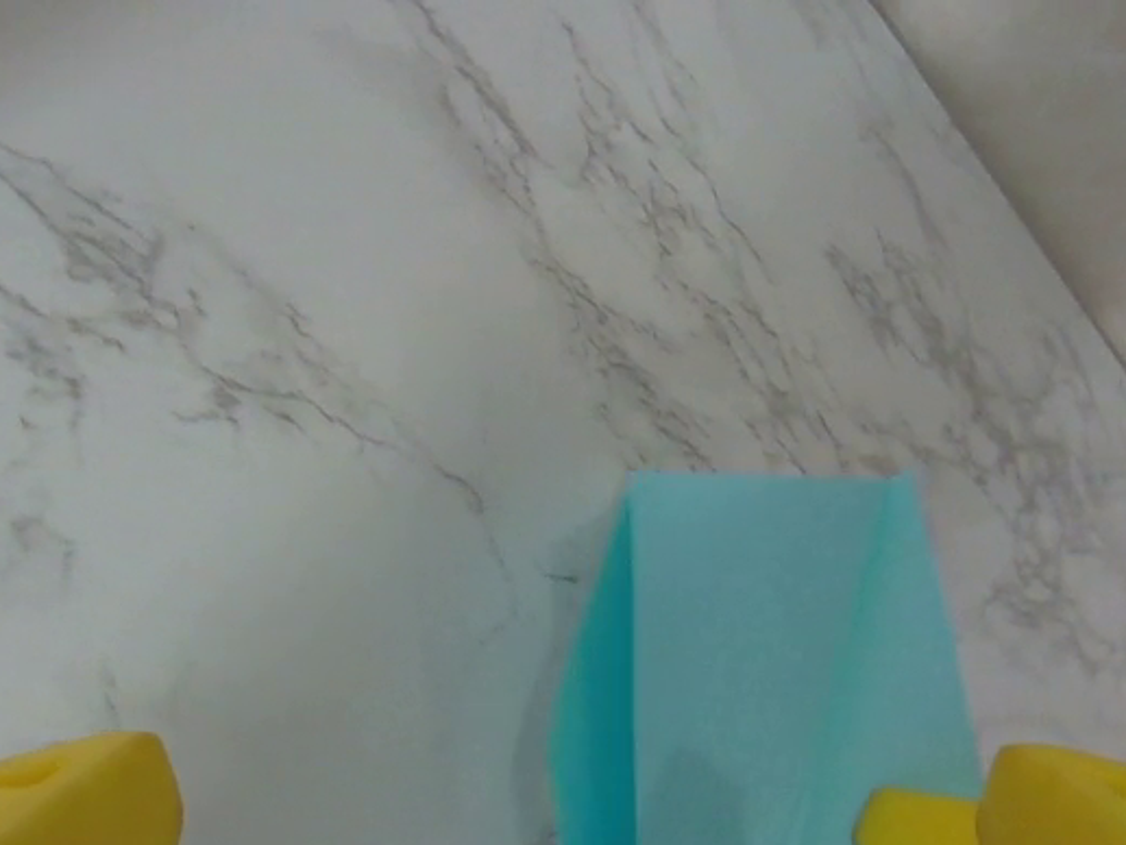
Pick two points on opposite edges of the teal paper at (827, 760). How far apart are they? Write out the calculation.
Actual size ≈ 10.7 cm
Opposite edges: (554, 760), (976, 760)
Apparent size = 976 - 554 = 422 px
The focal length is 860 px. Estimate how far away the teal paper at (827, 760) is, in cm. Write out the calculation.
Distance = focal length · actual size / apparent size = 860 · 10.7 / 422 = 21.8 cm
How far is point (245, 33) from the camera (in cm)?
20.0
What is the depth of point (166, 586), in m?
0.173
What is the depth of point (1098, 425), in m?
0.600
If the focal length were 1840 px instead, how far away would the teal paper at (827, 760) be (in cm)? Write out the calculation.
Distance = focal length · actual size / apparent size = 1840 · 10.7 / 422 = 46.7 cm
